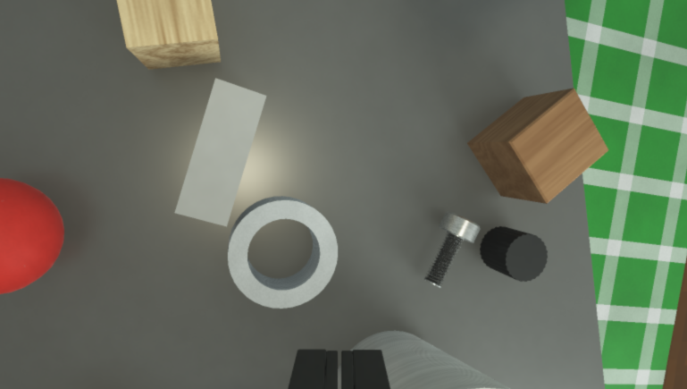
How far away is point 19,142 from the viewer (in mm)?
186

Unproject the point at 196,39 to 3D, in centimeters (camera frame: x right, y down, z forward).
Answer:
(-5.2, -5.5, 15.9)

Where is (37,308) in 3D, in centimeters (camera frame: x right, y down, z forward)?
(-13.1, 4.9, 19.3)

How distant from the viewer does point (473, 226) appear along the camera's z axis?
0.719 feet

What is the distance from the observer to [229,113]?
18.1 cm

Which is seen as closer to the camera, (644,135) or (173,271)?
(173,271)

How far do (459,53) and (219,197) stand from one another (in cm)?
14.0

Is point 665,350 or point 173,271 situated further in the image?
point 665,350

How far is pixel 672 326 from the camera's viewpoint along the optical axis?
282 millimetres

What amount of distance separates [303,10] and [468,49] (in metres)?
0.087

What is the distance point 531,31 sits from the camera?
0.238 m

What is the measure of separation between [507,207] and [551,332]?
80 mm

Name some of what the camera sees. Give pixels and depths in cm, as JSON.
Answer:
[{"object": "cap", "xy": [514, 253], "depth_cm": 22.0}, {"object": "block", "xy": [221, 153], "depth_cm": 18.2}, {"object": "bolt", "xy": [456, 233], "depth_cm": 21.8}, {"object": "ball", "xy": [10, 235], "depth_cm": 15.4}]

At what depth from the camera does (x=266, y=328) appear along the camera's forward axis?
218mm

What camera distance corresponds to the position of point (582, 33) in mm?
246

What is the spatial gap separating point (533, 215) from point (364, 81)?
0.120 metres

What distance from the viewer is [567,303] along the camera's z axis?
0.852 feet

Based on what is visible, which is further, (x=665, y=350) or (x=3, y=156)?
(x=665, y=350)
